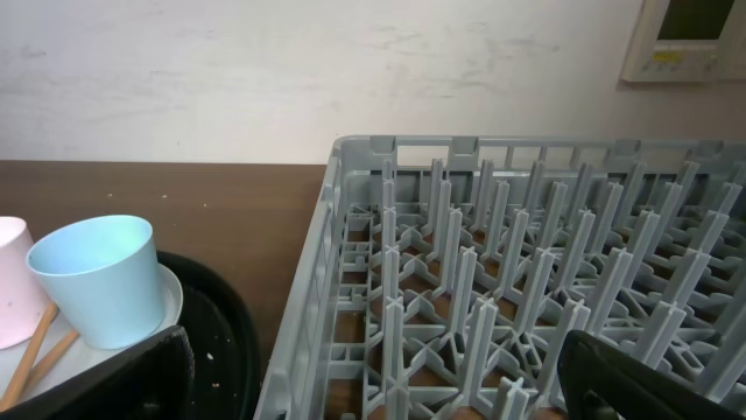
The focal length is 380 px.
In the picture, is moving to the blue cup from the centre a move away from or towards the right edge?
away from

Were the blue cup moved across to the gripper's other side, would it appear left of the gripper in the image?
no

